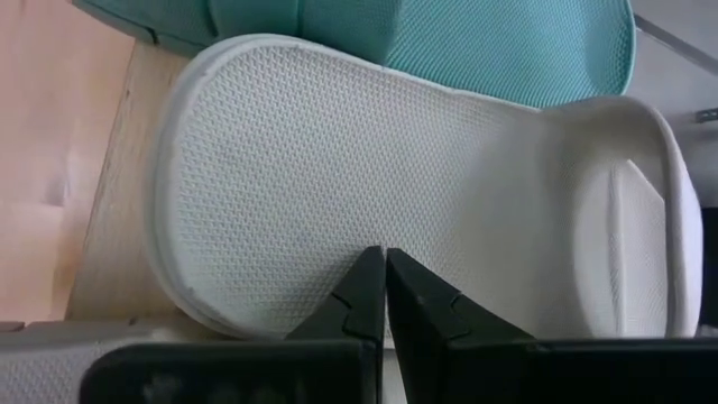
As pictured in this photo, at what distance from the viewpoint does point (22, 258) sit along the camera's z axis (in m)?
0.21

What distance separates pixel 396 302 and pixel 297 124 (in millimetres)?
57

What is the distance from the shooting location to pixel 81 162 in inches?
8.89

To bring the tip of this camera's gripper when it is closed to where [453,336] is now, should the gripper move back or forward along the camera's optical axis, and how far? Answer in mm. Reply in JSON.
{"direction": "back", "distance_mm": 50}

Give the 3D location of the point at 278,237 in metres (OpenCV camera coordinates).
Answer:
(-0.023, 0.011, 0.103)

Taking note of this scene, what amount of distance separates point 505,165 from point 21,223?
0.878ft

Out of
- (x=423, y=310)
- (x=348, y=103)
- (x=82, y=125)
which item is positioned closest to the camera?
(x=423, y=310)

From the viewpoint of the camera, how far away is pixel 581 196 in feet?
0.47

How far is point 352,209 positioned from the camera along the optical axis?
0.11 m

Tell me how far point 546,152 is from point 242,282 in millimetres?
123

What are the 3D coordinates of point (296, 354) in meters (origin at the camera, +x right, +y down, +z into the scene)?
(-0.006, 0.015, 0.035)

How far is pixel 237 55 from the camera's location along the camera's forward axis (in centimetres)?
9.9

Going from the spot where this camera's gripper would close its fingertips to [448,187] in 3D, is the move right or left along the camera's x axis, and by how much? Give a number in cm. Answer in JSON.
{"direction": "right", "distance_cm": 2.1}

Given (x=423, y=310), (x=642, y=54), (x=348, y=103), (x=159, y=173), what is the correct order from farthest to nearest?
(x=642, y=54) > (x=348, y=103) > (x=159, y=173) > (x=423, y=310)

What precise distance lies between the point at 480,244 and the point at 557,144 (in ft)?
0.17

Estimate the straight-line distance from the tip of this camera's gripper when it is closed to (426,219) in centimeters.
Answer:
2.2

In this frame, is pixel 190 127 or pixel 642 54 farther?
pixel 642 54

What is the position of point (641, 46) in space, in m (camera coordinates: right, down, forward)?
(1.486, -0.802, 1.895)

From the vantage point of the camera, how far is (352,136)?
0.11 meters

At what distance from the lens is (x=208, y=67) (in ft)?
0.32

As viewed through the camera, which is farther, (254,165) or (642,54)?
(642,54)

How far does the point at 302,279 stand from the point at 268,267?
1.0 centimetres

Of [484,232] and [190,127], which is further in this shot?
[484,232]

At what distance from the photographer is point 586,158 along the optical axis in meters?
0.14

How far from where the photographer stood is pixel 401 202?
119 mm

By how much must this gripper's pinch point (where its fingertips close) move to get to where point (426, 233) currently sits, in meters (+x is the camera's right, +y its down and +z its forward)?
(0.012, -0.007, 0.013)

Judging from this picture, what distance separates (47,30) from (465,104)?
25.4 cm
